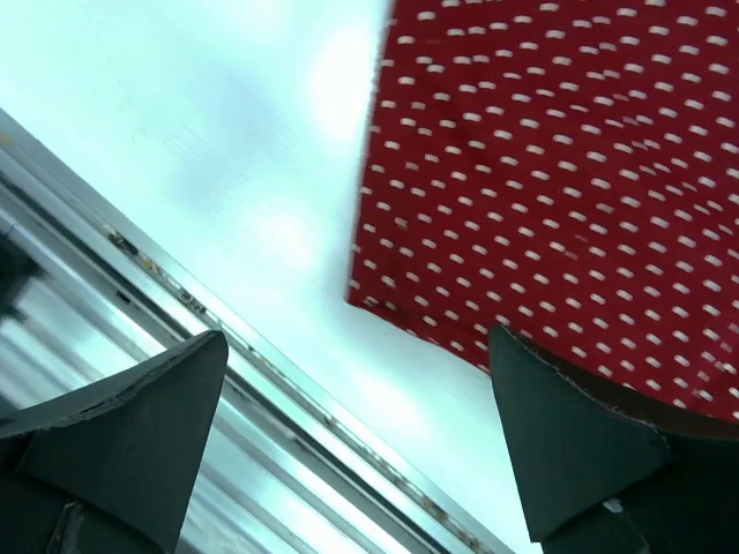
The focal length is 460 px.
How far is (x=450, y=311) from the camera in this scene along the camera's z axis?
226 mm

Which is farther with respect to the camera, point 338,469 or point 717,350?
point 338,469

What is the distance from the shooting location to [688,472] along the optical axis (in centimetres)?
5.5

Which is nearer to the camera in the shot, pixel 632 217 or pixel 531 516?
pixel 531 516

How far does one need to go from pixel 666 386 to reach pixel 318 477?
18.7cm

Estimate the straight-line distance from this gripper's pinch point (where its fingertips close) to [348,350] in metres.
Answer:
0.096

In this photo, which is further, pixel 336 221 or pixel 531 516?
pixel 336 221

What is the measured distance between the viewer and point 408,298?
8.94 inches

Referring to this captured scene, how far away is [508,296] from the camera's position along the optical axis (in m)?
0.223

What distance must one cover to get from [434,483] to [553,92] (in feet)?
0.685

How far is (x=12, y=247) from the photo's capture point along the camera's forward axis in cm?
24.0

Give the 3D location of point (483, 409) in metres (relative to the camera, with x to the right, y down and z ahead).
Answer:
(0.060, 0.069, 0.244)

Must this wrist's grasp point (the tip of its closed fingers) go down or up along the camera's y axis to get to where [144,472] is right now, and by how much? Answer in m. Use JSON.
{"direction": "down", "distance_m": 0.022}

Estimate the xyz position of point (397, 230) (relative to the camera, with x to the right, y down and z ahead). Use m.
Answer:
(0.013, -0.024, 0.223)

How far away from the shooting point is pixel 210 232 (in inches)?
9.30

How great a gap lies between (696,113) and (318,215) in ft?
0.584

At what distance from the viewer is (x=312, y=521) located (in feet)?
0.853

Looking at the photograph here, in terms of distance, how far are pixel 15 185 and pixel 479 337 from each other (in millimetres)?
254

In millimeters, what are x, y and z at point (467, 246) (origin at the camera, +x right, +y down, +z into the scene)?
(46, -16, 221)

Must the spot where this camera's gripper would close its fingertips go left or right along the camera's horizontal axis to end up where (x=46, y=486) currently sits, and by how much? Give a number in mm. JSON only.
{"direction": "left", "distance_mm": 44}

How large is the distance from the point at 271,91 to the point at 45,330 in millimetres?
181

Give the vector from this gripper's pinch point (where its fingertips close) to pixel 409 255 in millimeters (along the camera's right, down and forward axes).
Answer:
(24, -31, 75)

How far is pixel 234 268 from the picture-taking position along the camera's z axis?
23.9cm

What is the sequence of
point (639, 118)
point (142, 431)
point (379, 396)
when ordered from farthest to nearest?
point (379, 396)
point (639, 118)
point (142, 431)

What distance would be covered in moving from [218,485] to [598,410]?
240 millimetres

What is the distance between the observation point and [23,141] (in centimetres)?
23.3

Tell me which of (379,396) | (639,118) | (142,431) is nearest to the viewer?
(142,431)
